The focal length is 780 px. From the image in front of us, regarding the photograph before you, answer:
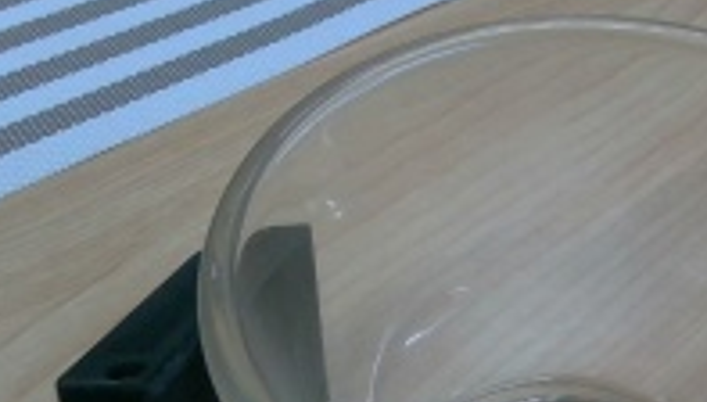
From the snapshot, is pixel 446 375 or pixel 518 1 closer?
pixel 446 375

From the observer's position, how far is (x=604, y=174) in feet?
0.378

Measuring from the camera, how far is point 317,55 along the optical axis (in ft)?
0.790

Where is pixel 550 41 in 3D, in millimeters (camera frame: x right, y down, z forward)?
(26, -21, 101)

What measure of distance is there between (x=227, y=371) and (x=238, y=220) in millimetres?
18

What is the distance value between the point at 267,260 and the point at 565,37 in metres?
0.049

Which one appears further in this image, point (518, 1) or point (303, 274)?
point (518, 1)

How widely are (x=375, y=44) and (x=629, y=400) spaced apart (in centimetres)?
14.5

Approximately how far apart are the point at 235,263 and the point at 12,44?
0.206 meters

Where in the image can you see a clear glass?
(615, 360)

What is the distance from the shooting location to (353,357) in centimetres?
11.9

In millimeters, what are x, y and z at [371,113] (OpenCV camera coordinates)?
(3, -11, 97)

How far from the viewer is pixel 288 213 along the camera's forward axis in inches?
3.58

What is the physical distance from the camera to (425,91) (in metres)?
0.100

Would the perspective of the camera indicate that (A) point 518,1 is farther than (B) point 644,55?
Yes

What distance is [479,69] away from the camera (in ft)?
0.335

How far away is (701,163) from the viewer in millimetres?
106

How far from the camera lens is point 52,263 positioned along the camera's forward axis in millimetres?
193
